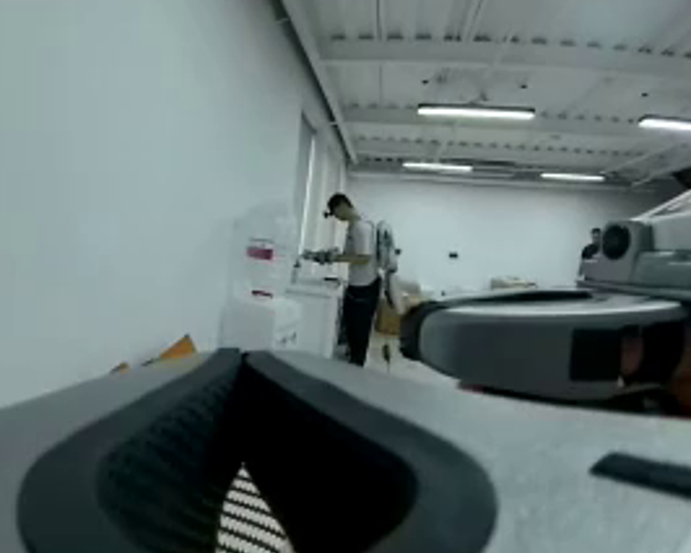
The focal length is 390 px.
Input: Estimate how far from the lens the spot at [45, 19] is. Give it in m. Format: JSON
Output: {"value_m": 0.643}
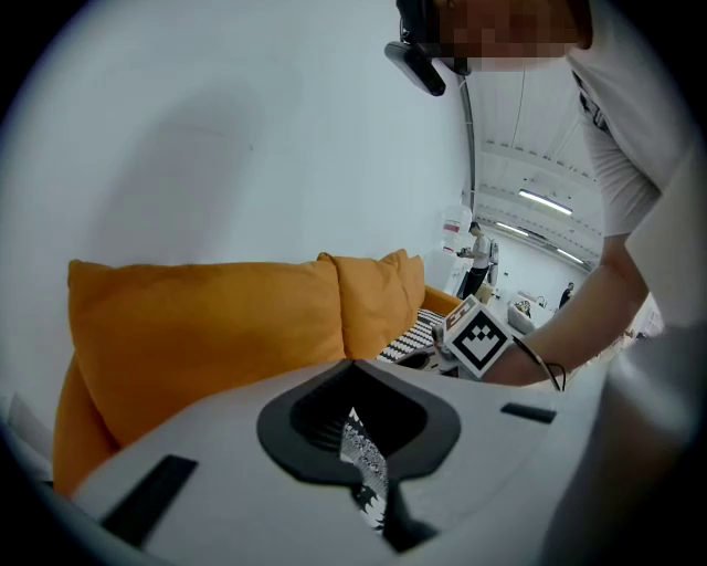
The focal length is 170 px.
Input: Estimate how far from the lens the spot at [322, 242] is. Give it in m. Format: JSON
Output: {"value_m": 0.553}
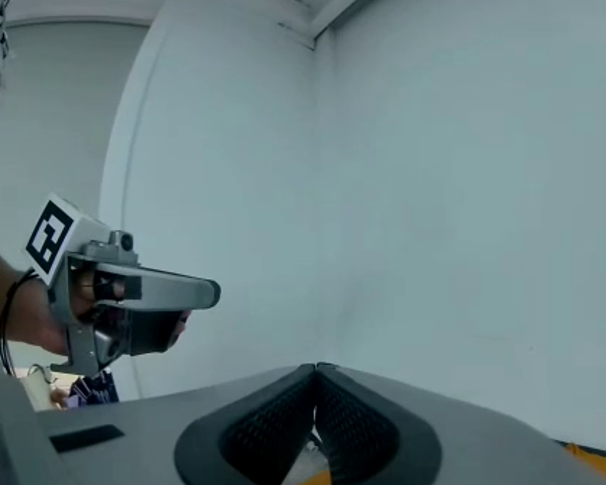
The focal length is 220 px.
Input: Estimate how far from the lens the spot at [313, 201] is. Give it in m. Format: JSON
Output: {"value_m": 1.252}
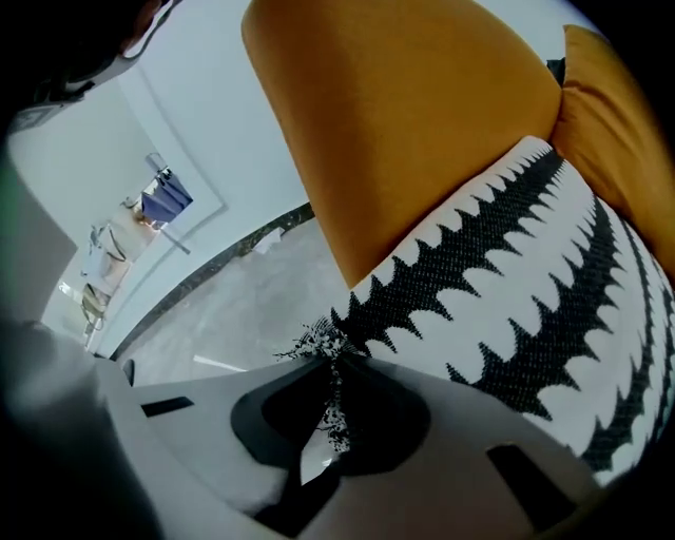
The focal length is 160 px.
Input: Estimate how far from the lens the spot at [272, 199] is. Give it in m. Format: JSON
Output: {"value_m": 0.660}
